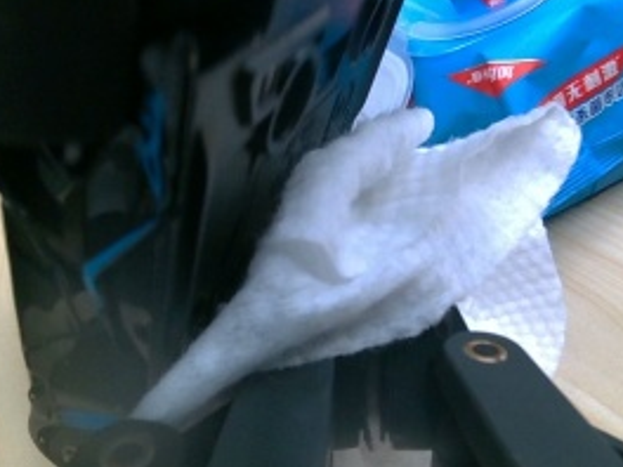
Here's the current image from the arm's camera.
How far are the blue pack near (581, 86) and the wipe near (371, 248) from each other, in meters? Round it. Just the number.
0.17

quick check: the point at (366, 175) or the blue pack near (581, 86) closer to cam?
point at (366, 175)

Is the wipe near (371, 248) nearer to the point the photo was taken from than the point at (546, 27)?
yep

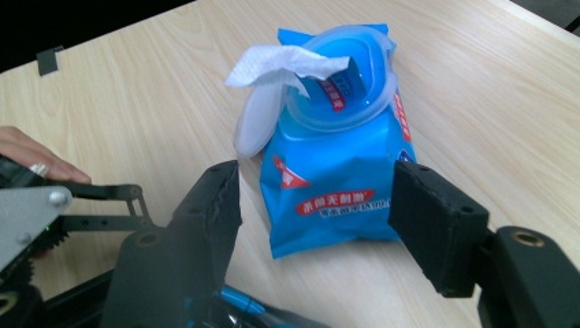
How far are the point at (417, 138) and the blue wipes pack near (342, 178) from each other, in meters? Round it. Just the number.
0.13

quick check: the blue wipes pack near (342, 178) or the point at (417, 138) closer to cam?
blue wipes pack near (342, 178)

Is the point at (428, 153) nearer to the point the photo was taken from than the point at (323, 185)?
nope

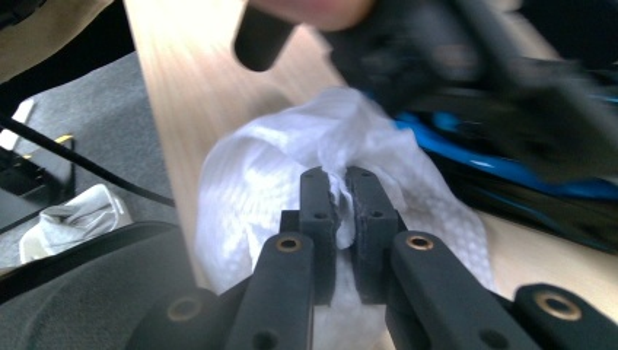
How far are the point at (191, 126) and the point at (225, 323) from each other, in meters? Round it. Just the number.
0.15

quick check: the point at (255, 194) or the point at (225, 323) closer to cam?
point at (225, 323)

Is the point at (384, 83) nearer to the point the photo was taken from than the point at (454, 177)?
yep

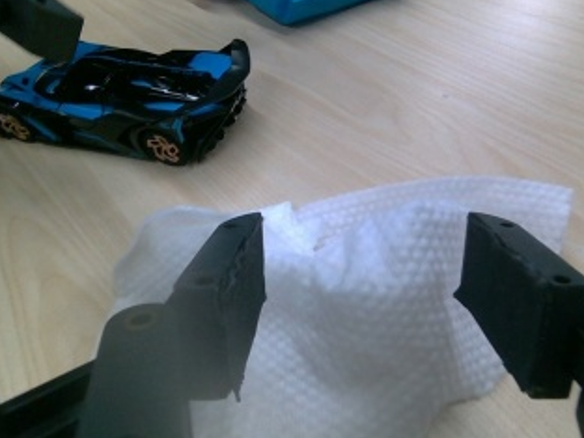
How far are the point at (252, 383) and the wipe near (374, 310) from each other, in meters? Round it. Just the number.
0.05

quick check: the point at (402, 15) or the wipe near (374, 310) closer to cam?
wipe near (374, 310)

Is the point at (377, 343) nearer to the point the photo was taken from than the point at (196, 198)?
yep

